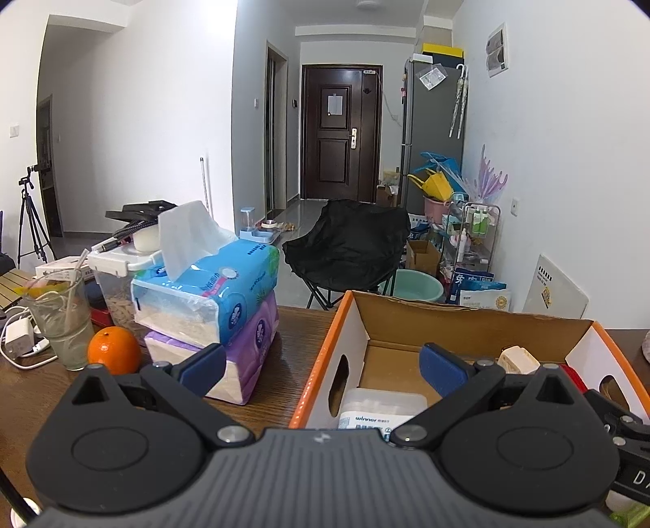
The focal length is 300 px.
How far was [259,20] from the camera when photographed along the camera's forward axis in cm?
219.9

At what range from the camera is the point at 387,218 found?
1463 mm

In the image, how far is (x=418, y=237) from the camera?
2.449 m

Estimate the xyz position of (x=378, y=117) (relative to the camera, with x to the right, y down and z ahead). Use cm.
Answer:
(77.4, -216.7, 386.1)

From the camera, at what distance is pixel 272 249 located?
0.321 m

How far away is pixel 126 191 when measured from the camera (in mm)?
2555

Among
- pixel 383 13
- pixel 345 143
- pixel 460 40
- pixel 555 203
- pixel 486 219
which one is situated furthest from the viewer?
pixel 345 143

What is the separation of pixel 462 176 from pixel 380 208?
1.398 m

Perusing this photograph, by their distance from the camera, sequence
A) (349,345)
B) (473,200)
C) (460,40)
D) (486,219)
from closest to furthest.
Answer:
(349,345) < (486,219) < (473,200) < (460,40)

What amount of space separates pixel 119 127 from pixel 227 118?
1288mm

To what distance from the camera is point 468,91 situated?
210.8 centimetres

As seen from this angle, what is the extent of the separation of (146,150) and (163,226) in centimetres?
284.4

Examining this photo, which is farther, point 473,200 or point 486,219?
point 473,200

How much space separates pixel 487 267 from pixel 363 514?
6.435ft

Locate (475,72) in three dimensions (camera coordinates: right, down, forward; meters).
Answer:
(1.233, -1.613, 1.857)

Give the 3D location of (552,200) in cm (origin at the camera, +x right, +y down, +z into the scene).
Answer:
(100.1, -31.1, 102.4)

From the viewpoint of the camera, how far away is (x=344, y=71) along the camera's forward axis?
3640mm

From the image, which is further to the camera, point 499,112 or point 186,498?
point 499,112

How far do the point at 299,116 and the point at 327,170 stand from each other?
0.915 meters

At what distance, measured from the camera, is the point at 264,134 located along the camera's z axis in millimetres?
2989

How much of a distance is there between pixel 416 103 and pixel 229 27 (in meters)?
1.737

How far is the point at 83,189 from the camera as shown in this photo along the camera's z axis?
2.651m

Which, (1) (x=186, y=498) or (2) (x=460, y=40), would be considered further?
(2) (x=460, y=40)
